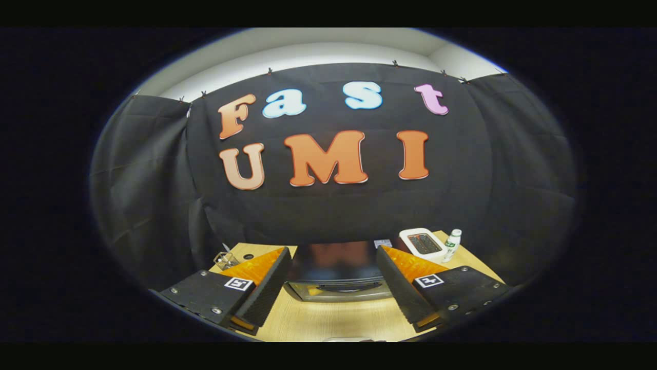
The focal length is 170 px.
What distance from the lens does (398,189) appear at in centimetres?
80.4

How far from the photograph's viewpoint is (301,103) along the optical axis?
702 mm

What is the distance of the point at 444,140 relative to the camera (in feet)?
2.31

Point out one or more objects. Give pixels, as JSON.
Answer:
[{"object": "bench", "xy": [328, 318]}]

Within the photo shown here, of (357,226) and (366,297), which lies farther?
(357,226)

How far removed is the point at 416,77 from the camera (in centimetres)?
61.2

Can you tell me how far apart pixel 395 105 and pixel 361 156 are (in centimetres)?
35.7

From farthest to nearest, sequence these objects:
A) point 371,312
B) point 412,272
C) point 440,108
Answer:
point 440,108 > point 371,312 > point 412,272

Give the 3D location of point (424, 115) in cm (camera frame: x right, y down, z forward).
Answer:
(47.3, -44.8, 68.0)

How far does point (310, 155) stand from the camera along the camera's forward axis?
2.559 ft

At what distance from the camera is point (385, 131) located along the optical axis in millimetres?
725

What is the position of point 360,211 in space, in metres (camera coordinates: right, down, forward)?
(0.148, 0.116, 0.852)

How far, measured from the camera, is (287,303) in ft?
1.49

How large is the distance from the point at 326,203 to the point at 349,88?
2.214ft

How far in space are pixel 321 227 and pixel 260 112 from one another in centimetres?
78.1

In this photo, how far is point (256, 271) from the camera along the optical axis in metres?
0.10

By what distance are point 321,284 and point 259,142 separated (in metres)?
0.78
